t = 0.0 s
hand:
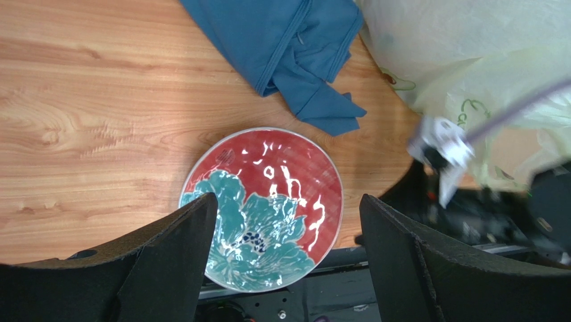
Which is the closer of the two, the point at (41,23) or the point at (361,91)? The point at (41,23).
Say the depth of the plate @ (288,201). About 39.7 centimeters.
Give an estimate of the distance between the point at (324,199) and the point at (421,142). About 17.4 centimeters.
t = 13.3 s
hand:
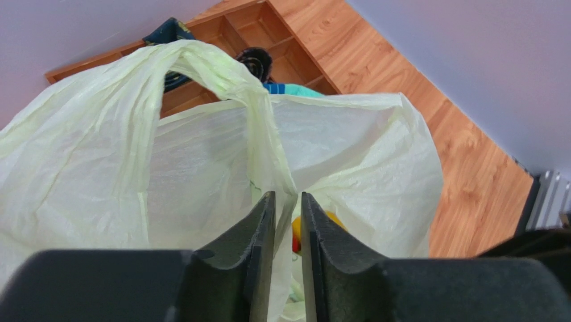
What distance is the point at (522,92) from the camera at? About 56.7 centimeters.
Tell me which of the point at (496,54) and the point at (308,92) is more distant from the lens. The point at (496,54).
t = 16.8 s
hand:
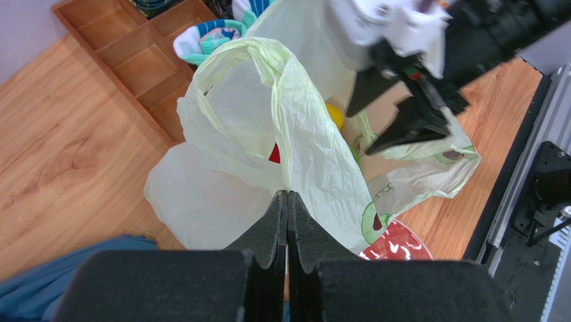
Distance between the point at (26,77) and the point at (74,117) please About 8.9 centimeters.
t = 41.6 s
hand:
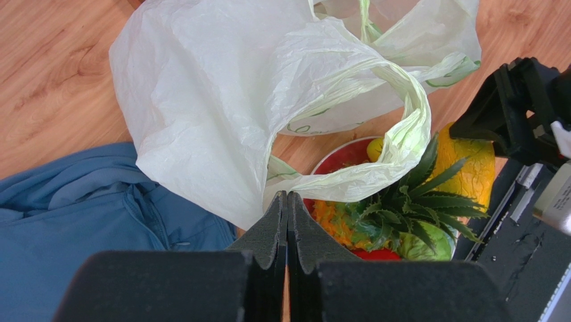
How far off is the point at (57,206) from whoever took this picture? About 30.7 centimeters.
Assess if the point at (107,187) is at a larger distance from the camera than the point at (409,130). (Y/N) Y.
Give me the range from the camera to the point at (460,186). About 30.1 centimeters.
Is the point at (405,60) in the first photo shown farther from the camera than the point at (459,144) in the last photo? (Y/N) Y.
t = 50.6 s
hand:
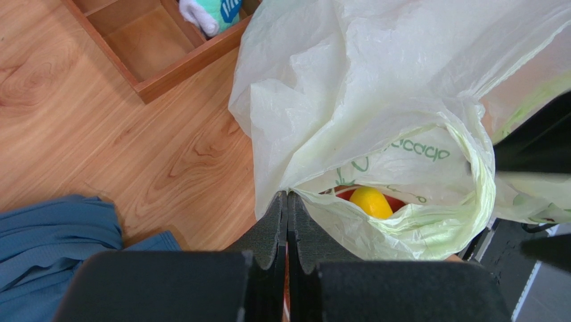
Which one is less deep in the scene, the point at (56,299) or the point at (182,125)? The point at (56,299).
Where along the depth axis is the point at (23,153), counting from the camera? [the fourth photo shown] About 36.4 centimeters.
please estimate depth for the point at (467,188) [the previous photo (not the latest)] About 30.1 centimeters.
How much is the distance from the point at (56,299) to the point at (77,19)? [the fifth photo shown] About 26.6 centimeters.
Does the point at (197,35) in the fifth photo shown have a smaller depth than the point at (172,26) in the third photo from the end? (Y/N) Y.
